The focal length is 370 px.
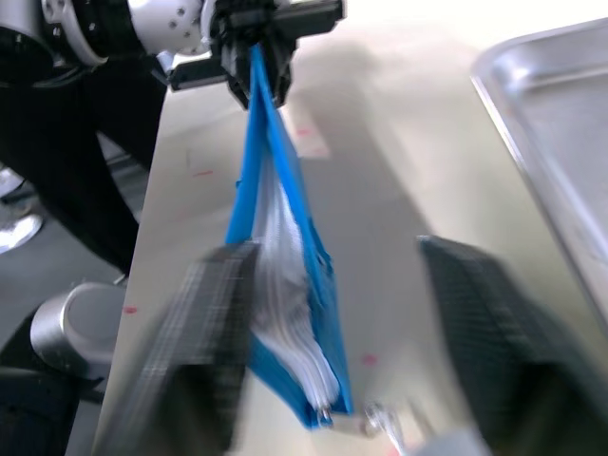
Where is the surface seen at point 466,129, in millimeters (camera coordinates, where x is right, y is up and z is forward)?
(101, 58, 229)

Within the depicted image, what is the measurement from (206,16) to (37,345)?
1.029ft

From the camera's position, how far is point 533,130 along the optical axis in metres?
0.213

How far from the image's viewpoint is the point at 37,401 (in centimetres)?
29.1

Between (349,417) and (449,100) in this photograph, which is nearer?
(349,417)

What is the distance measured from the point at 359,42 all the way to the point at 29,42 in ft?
0.878

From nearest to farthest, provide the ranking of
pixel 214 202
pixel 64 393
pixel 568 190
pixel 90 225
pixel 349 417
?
pixel 349 417, pixel 568 190, pixel 214 202, pixel 64 393, pixel 90 225

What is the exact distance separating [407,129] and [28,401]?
344mm

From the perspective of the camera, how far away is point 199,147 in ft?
0.982

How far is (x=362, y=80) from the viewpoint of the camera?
0.991 feet

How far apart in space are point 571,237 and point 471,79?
14.6cm

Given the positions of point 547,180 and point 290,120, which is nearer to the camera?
point 547,180

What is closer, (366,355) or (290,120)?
(366,355)

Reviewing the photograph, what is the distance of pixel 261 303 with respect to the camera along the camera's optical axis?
11.4 cm

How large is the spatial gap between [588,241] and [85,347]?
1.255ft

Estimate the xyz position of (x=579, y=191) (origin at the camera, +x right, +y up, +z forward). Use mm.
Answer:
(134, 16, 178)

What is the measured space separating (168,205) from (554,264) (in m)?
0.228

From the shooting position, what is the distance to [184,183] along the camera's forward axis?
0.895 feet

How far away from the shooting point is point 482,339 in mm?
66

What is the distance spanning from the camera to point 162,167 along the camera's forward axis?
0.293 metres

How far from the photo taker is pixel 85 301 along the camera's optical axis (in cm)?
35.7

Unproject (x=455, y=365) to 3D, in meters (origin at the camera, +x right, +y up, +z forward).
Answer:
(0.033, -0.030, 0.080)

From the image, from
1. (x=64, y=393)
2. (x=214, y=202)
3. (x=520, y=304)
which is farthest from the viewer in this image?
(x=64, y=393)
